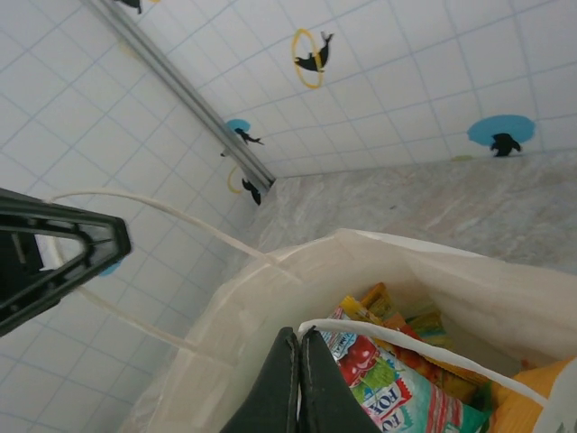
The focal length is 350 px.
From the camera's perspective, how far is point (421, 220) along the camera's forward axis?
21.14 inches

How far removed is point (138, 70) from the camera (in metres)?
0.730

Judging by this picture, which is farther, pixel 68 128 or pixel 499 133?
pixel 68 128

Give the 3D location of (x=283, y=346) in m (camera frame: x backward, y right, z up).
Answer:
(-0.079, -0.002, -0.029)

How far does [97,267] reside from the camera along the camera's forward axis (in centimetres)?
13.6

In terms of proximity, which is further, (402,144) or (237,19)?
(402,144)

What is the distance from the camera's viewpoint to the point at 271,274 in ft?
0.705

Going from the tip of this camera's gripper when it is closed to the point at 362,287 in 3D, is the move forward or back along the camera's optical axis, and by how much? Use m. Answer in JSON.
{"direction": "forward", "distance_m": 0.125}

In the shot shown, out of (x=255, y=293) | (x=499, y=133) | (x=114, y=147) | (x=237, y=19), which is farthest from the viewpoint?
(x=114, y=147)

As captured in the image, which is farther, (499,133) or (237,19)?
(237,19)

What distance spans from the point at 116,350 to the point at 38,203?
0.685 meters

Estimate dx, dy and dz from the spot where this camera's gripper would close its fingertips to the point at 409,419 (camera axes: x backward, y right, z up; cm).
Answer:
(-7.3, 5.5, -6.2)

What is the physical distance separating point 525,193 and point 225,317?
43.3 centimetres

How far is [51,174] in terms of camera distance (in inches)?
24.84

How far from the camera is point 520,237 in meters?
0.428

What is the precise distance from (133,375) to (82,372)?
102 mm

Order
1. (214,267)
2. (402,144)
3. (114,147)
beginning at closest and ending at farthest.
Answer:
1. (402,144)
2. (114,147)
3. (214,267)

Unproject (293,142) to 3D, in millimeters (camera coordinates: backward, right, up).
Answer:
(-778, 3, 165)

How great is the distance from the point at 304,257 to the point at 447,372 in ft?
0.327

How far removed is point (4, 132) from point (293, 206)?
0.536 meters

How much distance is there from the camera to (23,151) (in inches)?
23.75

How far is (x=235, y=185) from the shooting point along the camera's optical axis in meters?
0.902

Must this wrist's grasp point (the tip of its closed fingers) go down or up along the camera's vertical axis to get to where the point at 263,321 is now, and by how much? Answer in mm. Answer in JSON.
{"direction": "down", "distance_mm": 33}

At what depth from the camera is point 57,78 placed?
2.080 feet

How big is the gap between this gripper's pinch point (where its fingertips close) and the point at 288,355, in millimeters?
20

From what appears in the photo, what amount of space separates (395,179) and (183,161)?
1.535 feet

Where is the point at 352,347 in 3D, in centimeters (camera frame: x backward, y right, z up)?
(-17.9, 3.1, -6.7)
